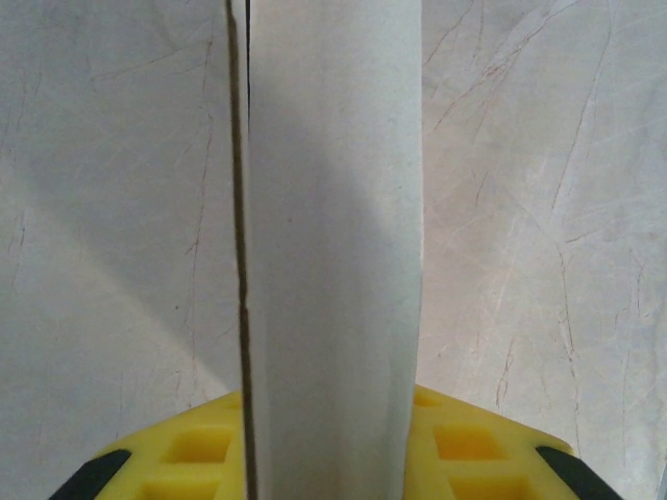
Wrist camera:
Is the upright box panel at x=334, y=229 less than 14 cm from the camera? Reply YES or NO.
YES.
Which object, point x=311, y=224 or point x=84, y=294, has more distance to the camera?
point x=84, y=294
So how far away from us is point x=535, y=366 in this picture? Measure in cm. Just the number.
20.0
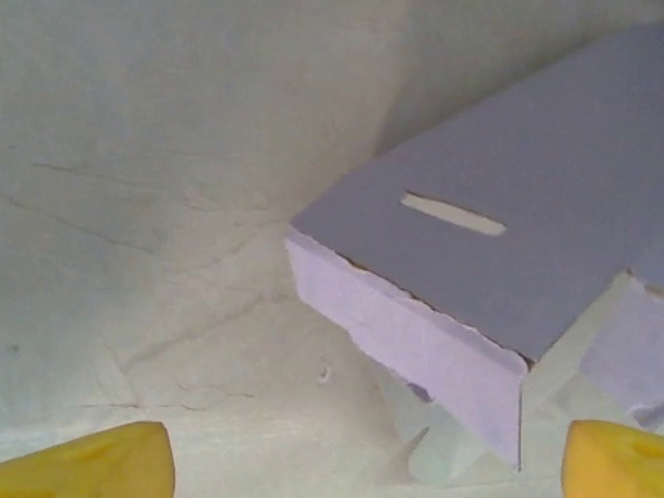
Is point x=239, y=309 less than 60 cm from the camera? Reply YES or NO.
YES.
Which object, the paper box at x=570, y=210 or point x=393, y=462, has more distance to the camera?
point x=393, y=462
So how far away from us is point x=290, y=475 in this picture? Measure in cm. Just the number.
30.2
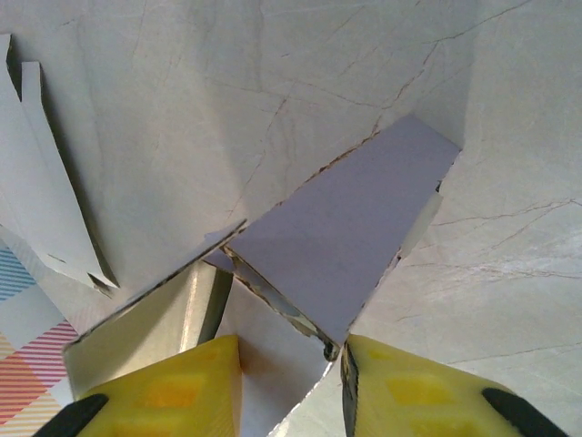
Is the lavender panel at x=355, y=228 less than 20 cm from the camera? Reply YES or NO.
YES.
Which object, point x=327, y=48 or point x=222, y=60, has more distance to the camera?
point x=222, y=60
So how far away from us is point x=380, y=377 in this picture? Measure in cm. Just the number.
6.9
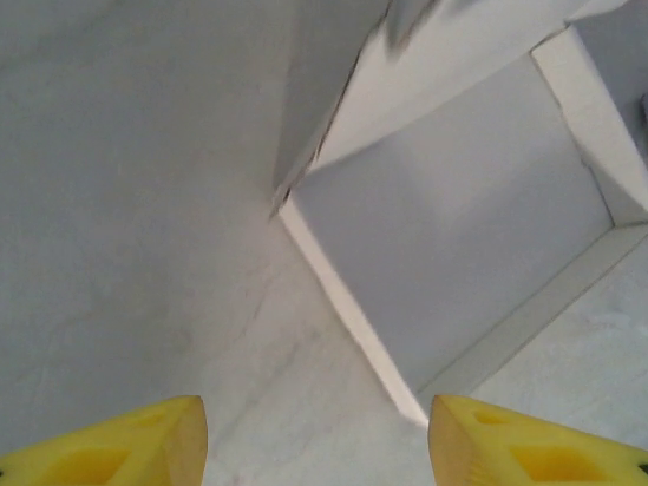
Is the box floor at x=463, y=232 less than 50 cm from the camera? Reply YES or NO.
YES.
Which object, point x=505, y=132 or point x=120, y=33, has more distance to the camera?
point x=505, y=132
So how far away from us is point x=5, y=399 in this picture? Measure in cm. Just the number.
18.4
